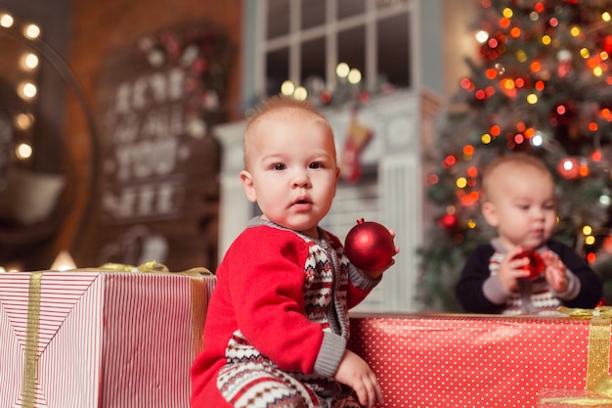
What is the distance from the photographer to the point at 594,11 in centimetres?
239

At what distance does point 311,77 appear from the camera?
4055 millimetres

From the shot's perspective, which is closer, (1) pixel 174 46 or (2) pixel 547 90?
(2) pixel 547 90

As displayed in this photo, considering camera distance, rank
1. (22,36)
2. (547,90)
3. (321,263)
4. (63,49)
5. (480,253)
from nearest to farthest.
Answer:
(321,263), (480,253), (547,90), (22,36), (63,49)

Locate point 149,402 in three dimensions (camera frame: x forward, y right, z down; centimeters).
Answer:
(101, -27, 34)

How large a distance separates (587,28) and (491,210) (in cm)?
117

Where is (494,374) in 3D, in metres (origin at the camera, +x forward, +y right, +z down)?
(1.00, 0.32, 0.29)

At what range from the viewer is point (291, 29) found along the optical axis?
4.23 metres

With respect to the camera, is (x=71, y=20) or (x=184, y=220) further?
(x=71, y=20)

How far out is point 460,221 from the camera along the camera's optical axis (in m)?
2.60

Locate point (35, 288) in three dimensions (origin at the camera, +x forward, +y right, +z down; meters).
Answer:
(1.08, -0.49, 0.15)

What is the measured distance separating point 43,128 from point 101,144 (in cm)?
49

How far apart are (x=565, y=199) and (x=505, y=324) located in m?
1.40

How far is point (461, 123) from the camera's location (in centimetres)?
268

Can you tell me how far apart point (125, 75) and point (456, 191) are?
11.7 ft

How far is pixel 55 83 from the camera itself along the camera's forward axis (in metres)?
5.51

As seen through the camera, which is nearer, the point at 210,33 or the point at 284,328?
the point at 284,328

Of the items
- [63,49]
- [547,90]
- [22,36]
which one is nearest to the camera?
[547,90]

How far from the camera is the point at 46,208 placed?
463cm

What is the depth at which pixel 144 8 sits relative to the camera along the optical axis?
5.27 metres

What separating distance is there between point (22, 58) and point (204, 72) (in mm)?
1627

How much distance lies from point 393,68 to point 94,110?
3.02 metres

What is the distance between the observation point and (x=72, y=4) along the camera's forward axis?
5848 millimetres
